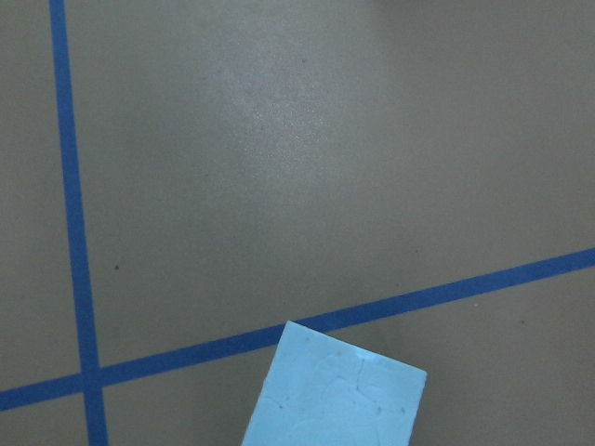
**Question:** depth of the point at x=125, y=281
**Answer:** About 24.1 cm.

**Question:** Compute the norm of the vector from the point at x=333, y=248 to the point at x=85, y=126.
**Answer:** About 16.9 cm.

**Question:** What's the depth to the point at x=55, y=50?
**Answer:** About 27.6 cm.

**Question:** Please report the distance between the lens and the point at x=85, y=126.
**Answer:** About 26.3 cm.

